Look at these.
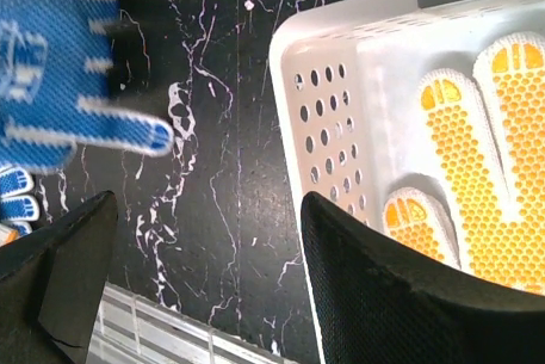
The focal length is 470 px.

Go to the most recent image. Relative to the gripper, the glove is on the left.
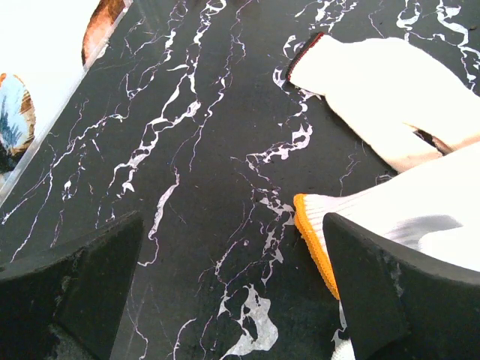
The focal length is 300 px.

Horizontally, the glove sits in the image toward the right.
